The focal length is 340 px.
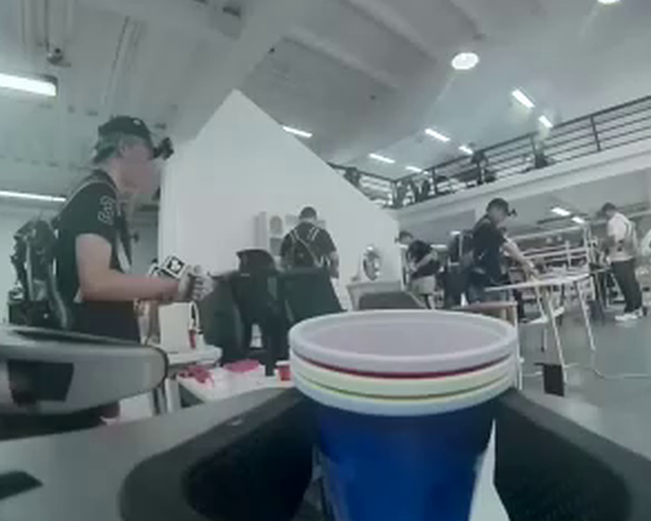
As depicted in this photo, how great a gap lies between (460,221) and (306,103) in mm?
4933

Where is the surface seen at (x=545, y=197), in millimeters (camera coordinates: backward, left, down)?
(-5410, -4131, -1168)

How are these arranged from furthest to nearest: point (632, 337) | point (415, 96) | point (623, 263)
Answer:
point (415, 96)
point (623, 263)
point (632, 337)

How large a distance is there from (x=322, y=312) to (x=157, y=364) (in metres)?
1.841

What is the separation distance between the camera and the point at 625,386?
1.564m

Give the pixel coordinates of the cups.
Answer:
[402,439]

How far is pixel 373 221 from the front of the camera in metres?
5.789

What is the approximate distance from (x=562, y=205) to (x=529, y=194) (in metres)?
1.004

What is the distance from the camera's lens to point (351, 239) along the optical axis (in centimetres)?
531.9

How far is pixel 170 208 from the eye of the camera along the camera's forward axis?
3172mm

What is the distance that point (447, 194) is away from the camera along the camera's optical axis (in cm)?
697.1

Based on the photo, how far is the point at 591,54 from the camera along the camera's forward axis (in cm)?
420.6

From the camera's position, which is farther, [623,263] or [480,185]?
[480,185]

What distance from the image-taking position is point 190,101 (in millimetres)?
2592

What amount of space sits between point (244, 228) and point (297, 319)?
7.289 feet

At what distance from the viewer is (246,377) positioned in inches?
64.60

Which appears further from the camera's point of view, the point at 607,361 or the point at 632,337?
the point at 632,337

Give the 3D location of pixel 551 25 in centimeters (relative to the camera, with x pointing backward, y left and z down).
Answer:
(-449.3, -409.6, -448.8)
